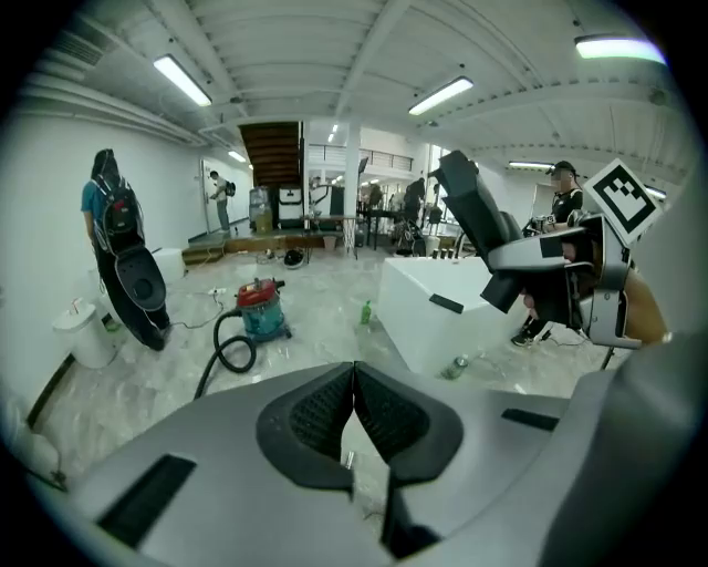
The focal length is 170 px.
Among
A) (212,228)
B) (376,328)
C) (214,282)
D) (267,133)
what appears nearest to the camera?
(376,328)

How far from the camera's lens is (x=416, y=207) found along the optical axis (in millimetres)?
4193

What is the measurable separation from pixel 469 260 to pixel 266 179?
15.749 ft

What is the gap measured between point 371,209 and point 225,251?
10.252ft

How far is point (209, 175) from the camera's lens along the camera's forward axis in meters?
3.014

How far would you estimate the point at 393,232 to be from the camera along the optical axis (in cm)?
307.7

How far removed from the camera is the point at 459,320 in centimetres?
77.3

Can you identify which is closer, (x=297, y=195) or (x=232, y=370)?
(x=232, y=370)

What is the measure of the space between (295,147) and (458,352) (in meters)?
4.580

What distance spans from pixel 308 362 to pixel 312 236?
2720 millimetres

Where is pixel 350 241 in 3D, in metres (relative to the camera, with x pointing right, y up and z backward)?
(-0.042, 0.830, -3.518)

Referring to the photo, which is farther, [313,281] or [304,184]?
[304,184]

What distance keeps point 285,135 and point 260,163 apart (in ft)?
3.146

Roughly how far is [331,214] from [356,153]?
4.525ft

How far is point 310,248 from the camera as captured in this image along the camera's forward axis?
10.997 feet

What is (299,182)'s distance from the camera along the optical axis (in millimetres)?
4049

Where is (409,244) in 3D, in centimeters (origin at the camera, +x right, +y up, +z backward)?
(98.2, 62.4, -273.5)

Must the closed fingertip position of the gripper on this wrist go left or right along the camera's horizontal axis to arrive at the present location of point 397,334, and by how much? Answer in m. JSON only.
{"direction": "right", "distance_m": 0.338}

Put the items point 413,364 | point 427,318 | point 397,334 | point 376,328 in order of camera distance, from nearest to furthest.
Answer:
point 427,318, point 413,364, point 397,334, point 376,328

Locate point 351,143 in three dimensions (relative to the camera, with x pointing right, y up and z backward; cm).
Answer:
(-1.7, 273.5, -279.1)

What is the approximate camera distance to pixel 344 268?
255.2cm

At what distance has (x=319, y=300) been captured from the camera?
5.721 ft

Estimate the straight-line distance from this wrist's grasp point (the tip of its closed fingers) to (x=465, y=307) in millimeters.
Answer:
857

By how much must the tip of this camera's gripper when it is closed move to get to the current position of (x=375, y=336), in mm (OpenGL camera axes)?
(185, -402, -1224)

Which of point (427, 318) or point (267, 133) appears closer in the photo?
point (427, 318)

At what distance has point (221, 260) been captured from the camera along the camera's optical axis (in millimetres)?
2601

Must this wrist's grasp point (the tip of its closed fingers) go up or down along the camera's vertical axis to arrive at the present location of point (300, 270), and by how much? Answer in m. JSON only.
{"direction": "up", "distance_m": 0.201}
